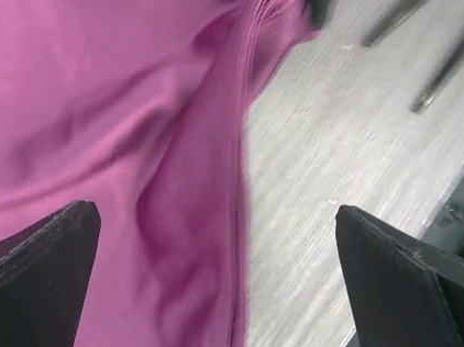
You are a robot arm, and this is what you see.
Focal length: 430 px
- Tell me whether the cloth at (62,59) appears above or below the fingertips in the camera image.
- above
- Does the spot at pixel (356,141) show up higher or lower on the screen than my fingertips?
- higher
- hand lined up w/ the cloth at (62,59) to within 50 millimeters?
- nope
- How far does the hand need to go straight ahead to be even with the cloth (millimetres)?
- about 105 millimeters
